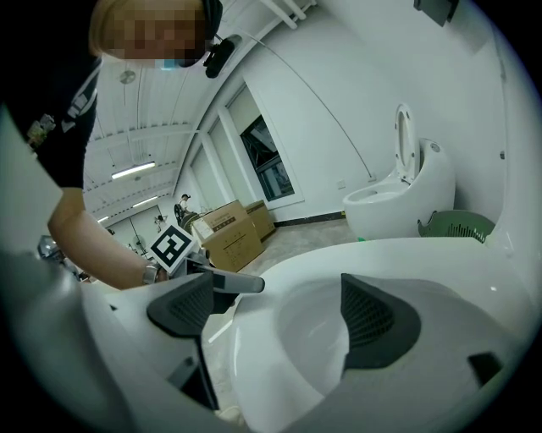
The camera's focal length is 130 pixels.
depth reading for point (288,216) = 2.0 m.
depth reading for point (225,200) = 3.0 m.
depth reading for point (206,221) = 1.1 m.
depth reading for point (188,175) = 4.0 m.
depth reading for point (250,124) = 2.0 m.
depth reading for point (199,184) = 4.1 m.
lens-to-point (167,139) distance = 2.5 m.
